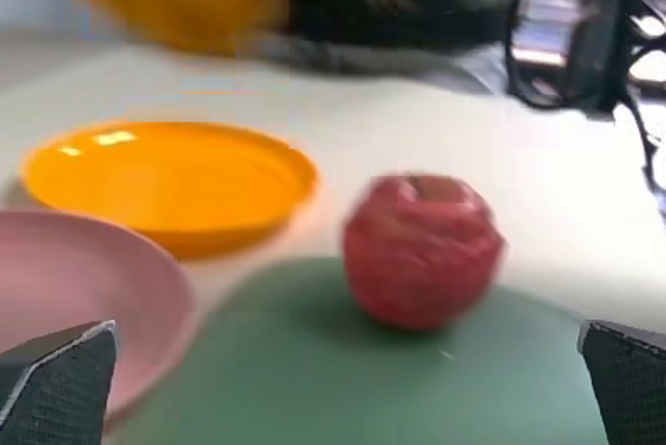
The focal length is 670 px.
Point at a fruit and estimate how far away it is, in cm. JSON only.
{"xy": [421, 242], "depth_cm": 29.0}
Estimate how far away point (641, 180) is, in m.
0.56
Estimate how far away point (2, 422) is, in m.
0.07
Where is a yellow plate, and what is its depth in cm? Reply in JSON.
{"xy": [208, 190], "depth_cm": 46.7}
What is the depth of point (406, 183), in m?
0.32
